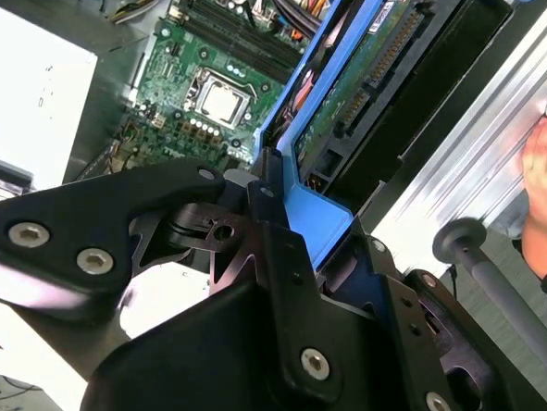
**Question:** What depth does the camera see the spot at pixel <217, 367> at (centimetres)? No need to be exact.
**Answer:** It's about 6 centimetres away.

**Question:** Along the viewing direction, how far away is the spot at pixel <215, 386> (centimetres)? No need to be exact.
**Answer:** I'd say 6 centimetres.

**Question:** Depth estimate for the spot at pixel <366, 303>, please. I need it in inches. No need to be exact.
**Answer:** I'd say 4 inches.

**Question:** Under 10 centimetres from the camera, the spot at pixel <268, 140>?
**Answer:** no

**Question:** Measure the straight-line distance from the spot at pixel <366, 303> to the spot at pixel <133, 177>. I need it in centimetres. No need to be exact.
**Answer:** Roughly 7 centimetres.

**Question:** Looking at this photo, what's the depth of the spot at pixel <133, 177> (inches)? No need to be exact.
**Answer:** Somewhere near 4 inches.

